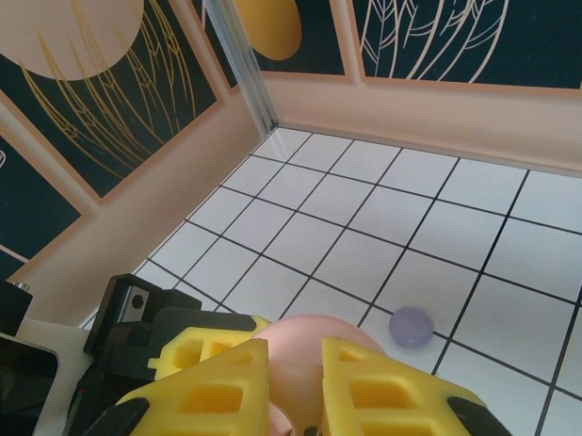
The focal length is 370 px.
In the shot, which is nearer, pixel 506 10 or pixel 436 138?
pixel 506 10

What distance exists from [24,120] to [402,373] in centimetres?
64.5

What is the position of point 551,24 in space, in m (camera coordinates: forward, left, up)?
(0.439, -0.306, 0.228)

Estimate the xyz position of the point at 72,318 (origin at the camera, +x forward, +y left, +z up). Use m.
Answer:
(0.655, 0.392, -0.180)

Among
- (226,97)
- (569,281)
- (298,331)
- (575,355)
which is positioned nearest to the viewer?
(298,331)

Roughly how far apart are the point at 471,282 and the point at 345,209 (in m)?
0.222

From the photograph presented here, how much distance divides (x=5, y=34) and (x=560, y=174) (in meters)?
0.789

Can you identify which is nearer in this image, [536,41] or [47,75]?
[536,41]

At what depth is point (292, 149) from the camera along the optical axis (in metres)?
0.768

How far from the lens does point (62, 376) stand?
0.442ft

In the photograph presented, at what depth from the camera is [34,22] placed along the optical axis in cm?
51.7

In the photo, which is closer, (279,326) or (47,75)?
(279,326)

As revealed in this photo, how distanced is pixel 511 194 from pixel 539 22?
0.712 ft

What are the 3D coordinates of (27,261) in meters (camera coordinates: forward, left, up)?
(0.585, 0.421, -0.069)

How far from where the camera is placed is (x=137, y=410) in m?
0.060

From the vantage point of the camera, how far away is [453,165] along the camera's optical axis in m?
0.599

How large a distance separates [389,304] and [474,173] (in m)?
0.258

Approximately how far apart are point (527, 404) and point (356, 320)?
0.631ft

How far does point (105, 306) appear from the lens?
152 mm

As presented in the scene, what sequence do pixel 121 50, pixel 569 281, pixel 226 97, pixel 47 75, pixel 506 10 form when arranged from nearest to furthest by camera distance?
pixel 569 281, pixel 506 10, pixel 47 75, pixel 121 50, pixel 226 97

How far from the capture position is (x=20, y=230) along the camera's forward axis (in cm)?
56.7

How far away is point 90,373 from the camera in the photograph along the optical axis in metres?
0.140

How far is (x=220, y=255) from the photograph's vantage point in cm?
62.3
